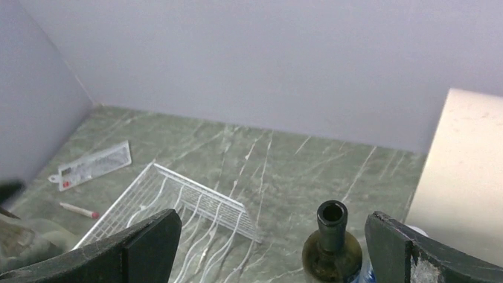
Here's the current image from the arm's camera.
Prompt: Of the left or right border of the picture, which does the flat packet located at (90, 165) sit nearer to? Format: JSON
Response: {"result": "left"}

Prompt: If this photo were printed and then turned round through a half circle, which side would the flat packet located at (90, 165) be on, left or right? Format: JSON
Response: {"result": "right"}

